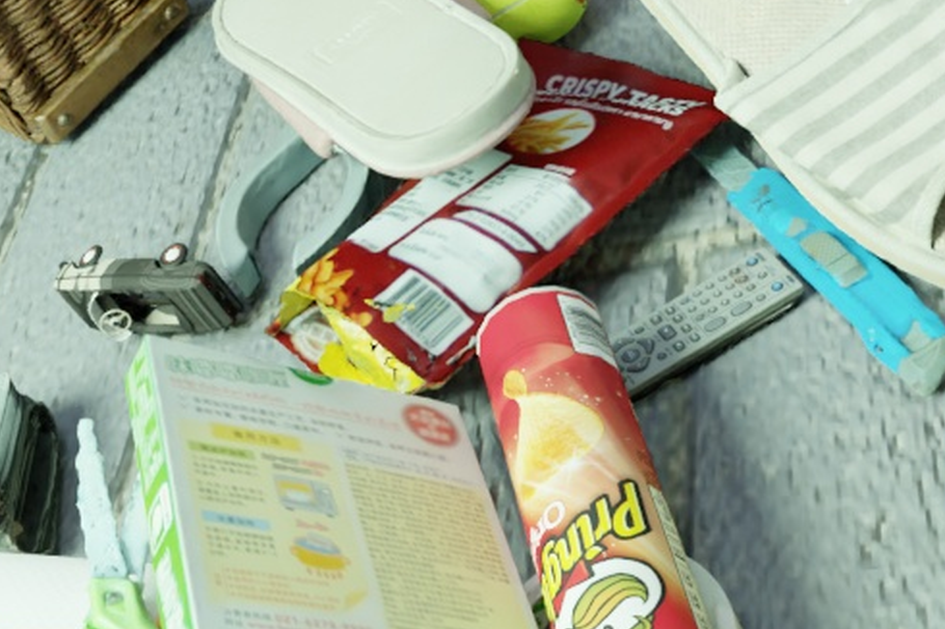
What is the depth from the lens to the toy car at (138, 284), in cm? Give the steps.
Edge pixels: (57, 294), (236, 291)
Physical span parallel to the image plane ≈ 8.4 cm
Apparent span = √((236 - 57)² + (294 - 291)²) = 179 px
Focal length ≈ 1770 px
Depth = focal length · physical span / apparent span = 1770 · 8.4 / 179 = 83.1 cm
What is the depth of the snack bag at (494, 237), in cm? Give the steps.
Edge pixels: (317, 373), (642, 66)
Physical span parallel to the image plane ≈ 19.6 cm
Apparent span = √((642 - 317)² + (373 - 66)²) = 447 px
Depth = focal length · physical span / apparent span = 1770 · 19.6 / 447 = 77.6 cm
